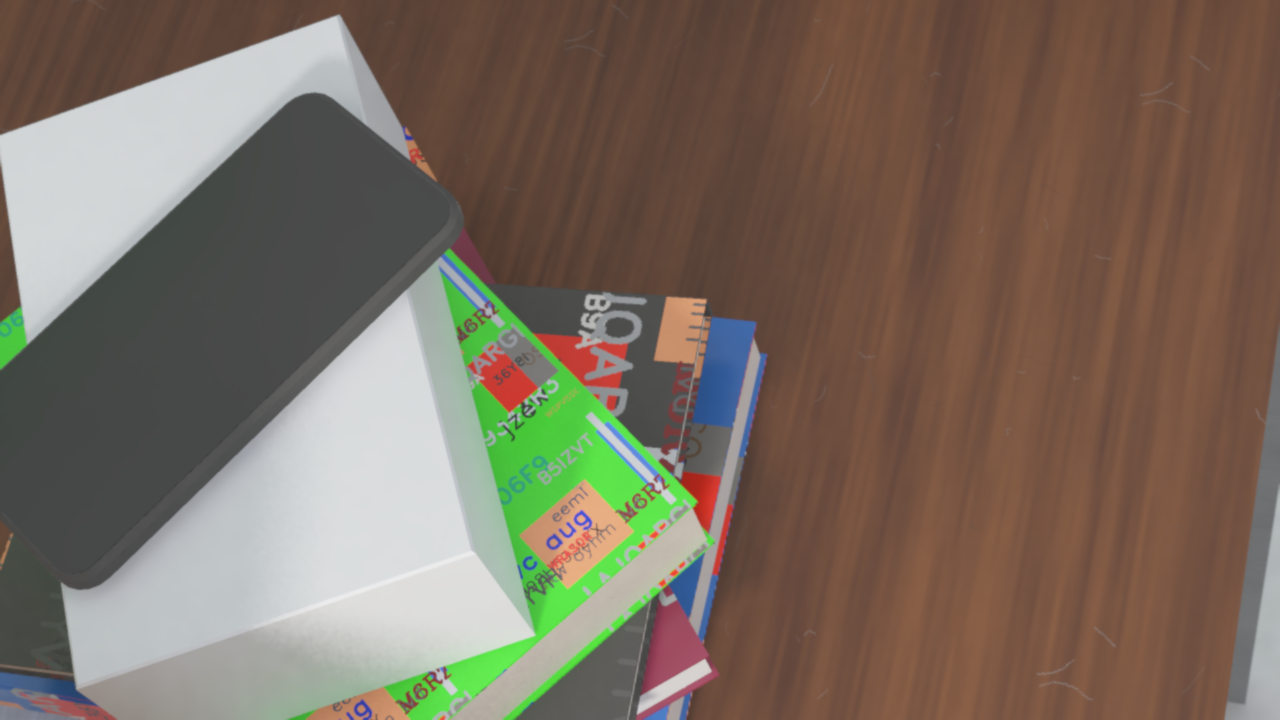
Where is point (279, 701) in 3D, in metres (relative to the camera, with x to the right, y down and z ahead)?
(-0.099, 0.093, 0.578)

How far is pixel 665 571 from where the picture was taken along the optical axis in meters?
0.617

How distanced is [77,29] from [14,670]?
0.289m

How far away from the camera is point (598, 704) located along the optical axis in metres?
0.607

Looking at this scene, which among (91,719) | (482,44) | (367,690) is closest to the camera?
(367,690)

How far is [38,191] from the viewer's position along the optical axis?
61.3cm

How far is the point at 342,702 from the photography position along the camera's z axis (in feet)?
1.935

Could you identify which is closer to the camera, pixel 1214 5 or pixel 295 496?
pixel 295 496

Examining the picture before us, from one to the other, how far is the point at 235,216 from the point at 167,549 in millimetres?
96

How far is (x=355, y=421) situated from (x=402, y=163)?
75mm

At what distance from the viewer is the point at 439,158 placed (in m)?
0.774

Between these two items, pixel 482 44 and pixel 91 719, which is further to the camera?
pixel 482 44

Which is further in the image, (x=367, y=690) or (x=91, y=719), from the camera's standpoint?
(x=91, y=719)

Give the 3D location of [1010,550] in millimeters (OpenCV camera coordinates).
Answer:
(116, 60, 662)

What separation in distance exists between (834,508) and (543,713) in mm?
127

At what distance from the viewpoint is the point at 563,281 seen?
73.9 cm

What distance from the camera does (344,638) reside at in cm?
55.5

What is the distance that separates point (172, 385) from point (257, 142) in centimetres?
7.7

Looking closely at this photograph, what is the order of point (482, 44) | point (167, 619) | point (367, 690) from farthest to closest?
point (482, 44) → point (367, 690) → point (167, 619)

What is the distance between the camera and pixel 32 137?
0.622m

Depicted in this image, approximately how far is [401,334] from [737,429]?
15.7 cm

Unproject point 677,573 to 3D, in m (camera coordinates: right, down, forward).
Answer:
(0.011, 0.062, 0.619)

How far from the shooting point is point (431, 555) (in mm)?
534
